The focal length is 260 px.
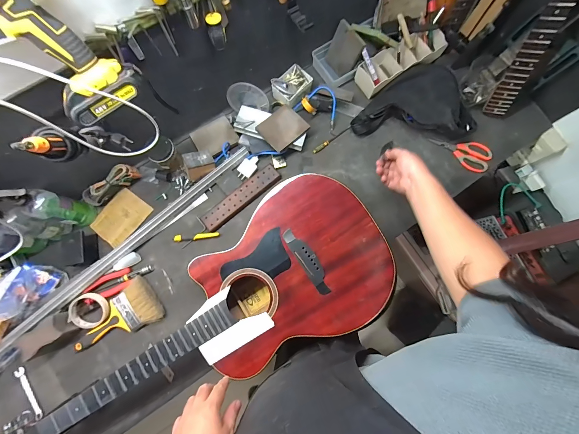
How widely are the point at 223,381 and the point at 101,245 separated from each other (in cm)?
51.6

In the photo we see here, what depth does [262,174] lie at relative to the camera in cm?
74.0

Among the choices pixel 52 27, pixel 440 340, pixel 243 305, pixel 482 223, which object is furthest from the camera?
pixel 482 223

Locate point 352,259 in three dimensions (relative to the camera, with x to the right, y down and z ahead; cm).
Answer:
(14.8, 10.1, 61.9)

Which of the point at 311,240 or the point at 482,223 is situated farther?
the point at 482,223

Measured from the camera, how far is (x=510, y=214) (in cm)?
89.2

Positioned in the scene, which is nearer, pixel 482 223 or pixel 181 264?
pixel 181 264

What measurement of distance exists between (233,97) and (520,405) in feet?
2.67

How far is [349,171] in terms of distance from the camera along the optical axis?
0.77 m

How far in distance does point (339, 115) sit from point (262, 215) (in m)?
0.42

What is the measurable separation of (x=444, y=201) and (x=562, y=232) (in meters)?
0.62

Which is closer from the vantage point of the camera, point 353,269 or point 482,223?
point 353,269

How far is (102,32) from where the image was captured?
0.43m

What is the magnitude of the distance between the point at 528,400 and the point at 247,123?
0.74m

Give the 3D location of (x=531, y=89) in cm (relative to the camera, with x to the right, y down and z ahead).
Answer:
(70.2, -36.9, 76.3)

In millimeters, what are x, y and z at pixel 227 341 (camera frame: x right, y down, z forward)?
(-137, 275, 581)

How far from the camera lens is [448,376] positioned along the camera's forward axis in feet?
0.77

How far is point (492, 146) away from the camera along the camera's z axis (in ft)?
2.85

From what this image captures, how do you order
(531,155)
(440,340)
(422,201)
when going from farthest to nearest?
1. (531,155)
2. (422,201)
3. (440,340)

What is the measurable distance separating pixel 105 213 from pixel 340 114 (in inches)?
28.96

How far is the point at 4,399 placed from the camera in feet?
2.21

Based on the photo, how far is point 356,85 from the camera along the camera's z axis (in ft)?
2.67

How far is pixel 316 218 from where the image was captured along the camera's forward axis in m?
0.63
